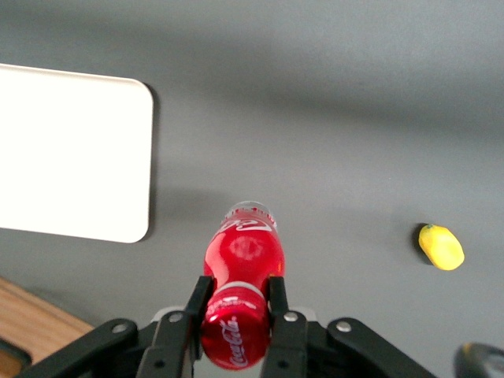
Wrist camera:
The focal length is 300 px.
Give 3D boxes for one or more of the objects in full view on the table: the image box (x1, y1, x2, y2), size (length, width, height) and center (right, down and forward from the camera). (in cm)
- yellow lemon: [419, 224, 465, 270], [7.0, 4.9, 4.5], [29.8, 9.0, 48.3] cm

